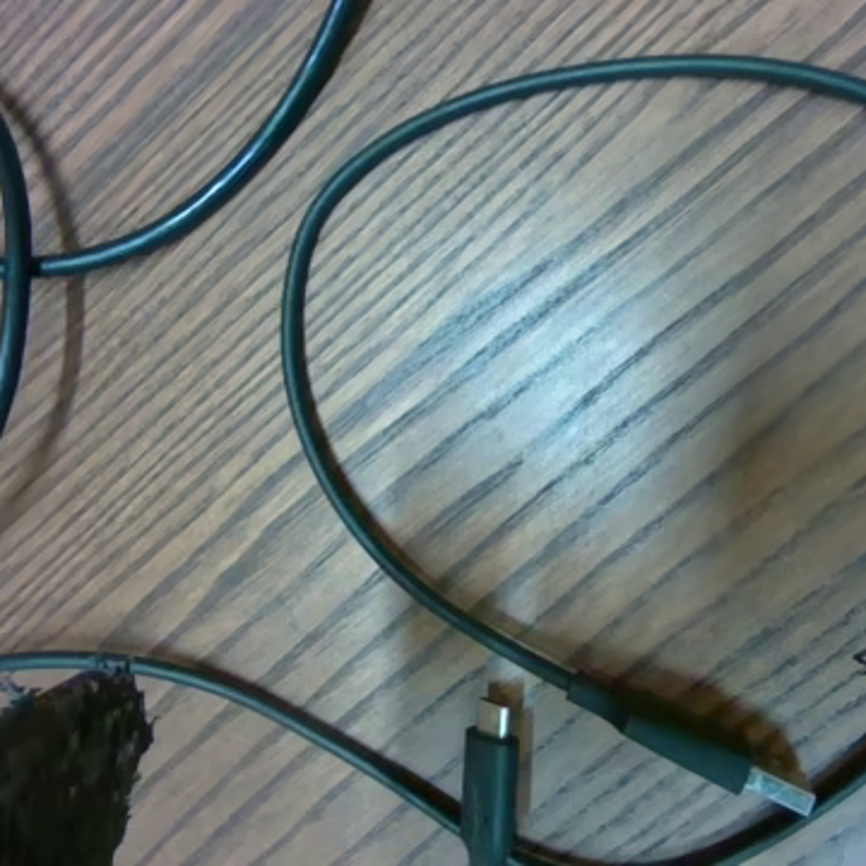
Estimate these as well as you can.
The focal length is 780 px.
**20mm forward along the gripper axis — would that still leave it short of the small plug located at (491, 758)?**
Yes

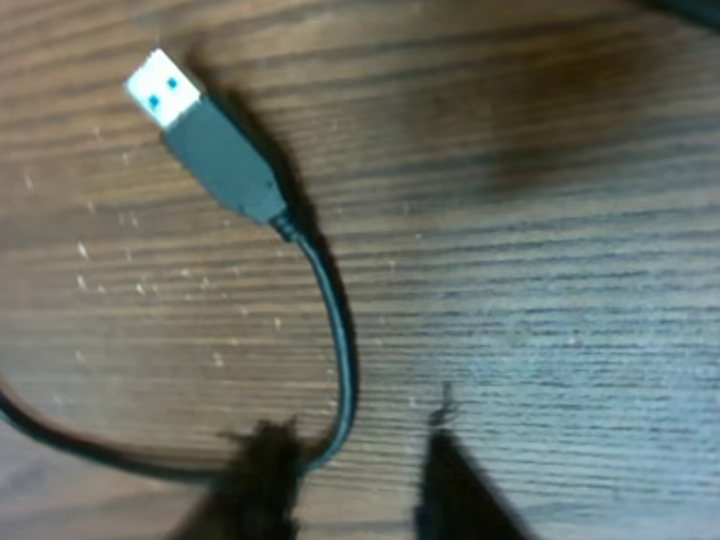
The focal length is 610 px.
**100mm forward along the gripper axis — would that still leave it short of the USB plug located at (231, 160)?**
No

